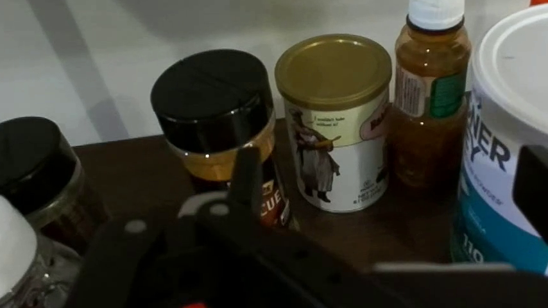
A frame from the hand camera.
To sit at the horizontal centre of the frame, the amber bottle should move left.
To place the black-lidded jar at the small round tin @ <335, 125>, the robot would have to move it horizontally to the right in the image.
